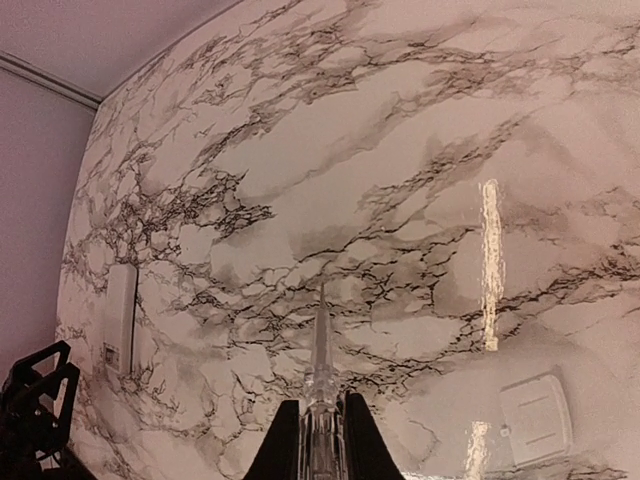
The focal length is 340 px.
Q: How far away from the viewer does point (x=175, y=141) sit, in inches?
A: 15.1in
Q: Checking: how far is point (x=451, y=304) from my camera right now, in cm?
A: 18.7cm
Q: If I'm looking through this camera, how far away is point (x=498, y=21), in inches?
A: 7.8in
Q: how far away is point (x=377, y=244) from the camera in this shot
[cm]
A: 22.0cm
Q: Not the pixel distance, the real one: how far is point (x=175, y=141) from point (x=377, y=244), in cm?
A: 29.0cm
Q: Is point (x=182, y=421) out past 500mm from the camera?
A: No
